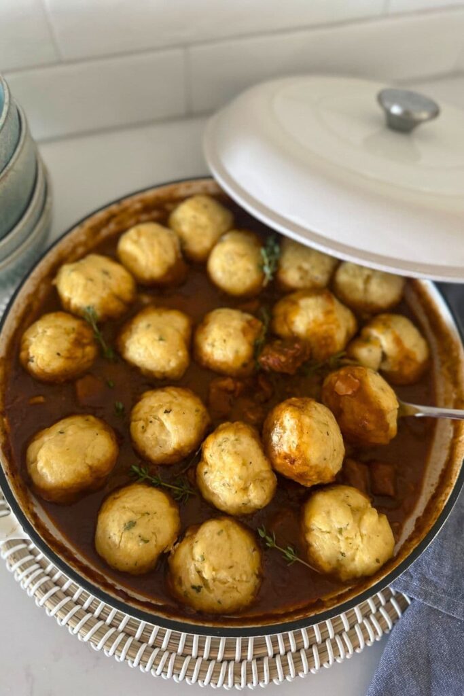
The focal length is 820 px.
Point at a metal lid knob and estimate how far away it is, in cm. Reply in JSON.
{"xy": [406, 109], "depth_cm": 58.3}
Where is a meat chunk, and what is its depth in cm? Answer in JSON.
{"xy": [284, 355], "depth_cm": 55.9}
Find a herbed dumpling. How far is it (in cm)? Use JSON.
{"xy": [346, 533], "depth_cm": 50.9}
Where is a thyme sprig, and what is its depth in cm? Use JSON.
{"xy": [158, 482], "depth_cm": 53.2}
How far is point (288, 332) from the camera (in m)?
0.59
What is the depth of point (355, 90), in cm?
63.8
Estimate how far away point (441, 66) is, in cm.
75.8
